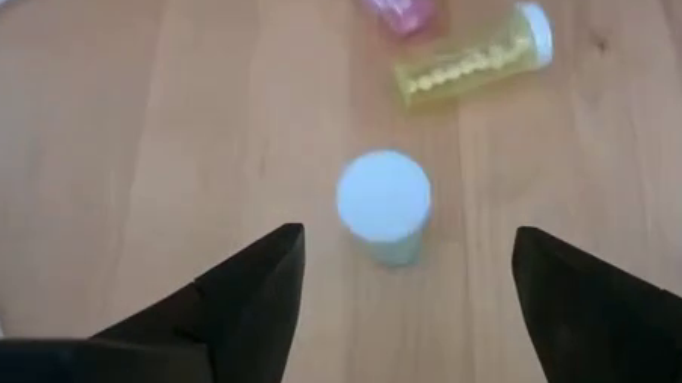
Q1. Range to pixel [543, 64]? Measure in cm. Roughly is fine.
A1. 19 centimetres.

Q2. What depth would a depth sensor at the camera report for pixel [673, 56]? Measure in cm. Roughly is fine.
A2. 20 centimetres.

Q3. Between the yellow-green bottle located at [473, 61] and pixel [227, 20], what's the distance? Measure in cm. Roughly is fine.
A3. 12 centimetres.

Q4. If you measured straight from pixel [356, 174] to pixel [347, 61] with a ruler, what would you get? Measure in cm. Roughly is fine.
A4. 10 centimetres.

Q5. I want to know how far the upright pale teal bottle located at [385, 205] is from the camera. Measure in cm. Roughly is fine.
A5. 13 centimetres.

